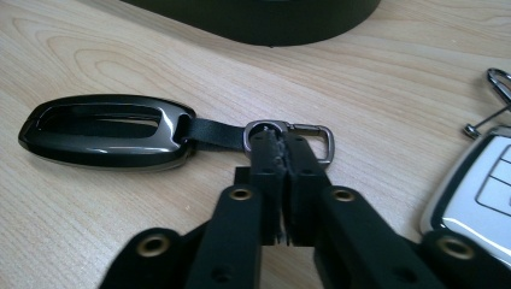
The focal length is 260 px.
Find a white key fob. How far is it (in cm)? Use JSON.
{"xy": [469, 207], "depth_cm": 9.4}
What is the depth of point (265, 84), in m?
0.149
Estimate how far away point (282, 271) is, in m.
0.101
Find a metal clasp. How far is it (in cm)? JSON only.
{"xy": [304, 129], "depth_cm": 13.1}
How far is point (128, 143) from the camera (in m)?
0.115
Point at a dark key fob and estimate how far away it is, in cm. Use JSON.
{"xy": [104, 130], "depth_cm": 12.3}
